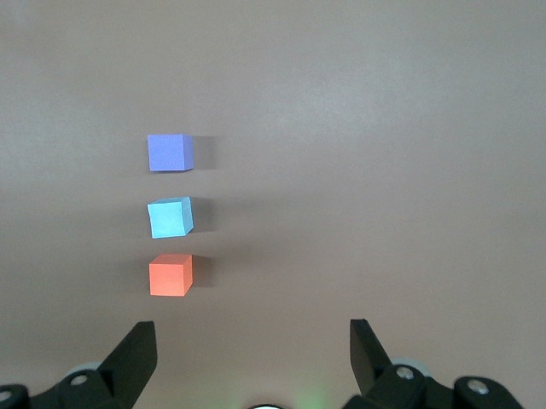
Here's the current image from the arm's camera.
### How far must the fingertips go to be at the blue block at (171,219)?
429 mm

